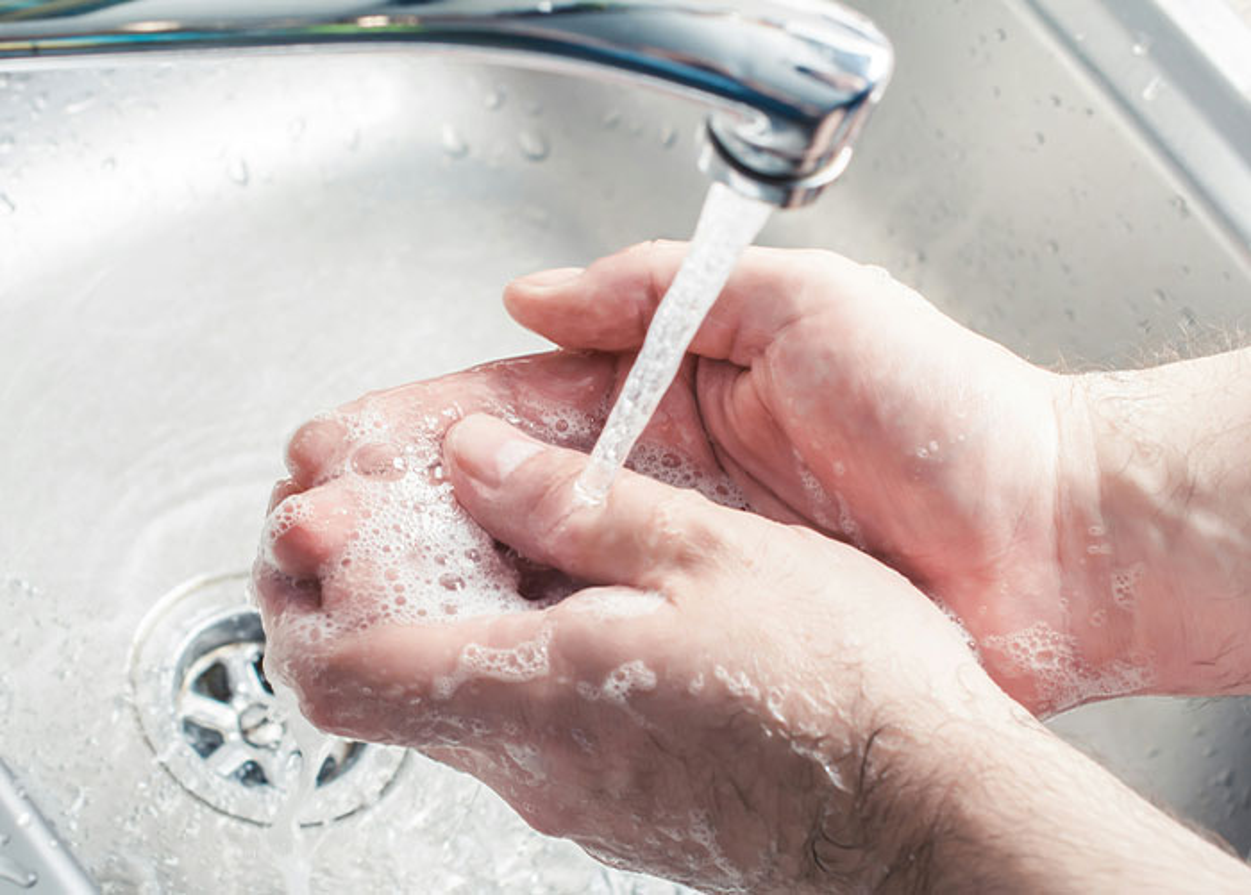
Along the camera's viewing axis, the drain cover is 53.7 centimeters out.
